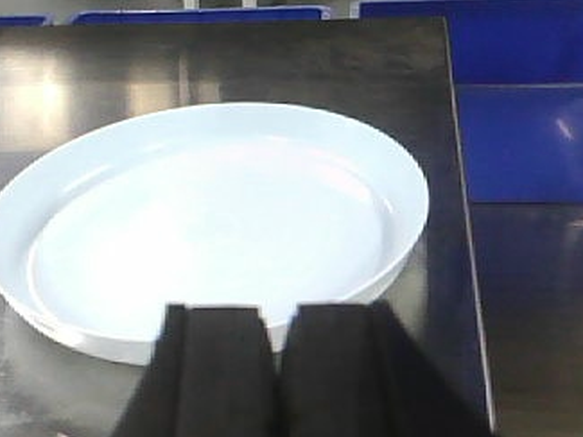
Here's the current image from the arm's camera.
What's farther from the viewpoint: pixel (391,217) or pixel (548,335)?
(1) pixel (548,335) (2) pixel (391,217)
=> 1
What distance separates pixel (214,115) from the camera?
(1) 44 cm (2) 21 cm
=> 1
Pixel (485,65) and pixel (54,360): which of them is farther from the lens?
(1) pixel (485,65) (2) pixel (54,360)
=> 1
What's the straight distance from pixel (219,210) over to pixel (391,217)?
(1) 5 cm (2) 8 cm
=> 2
